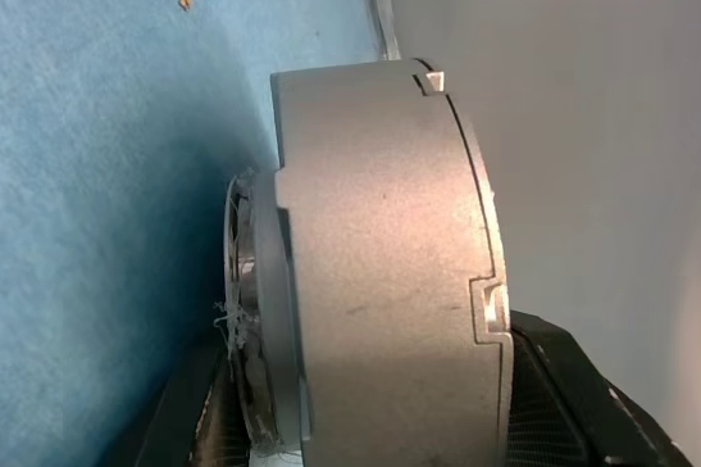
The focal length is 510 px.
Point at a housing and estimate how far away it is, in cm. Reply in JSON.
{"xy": [379, 295], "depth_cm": 6.9}
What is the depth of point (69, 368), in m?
0.074
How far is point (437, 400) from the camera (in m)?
0.071
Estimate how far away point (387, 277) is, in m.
0.069
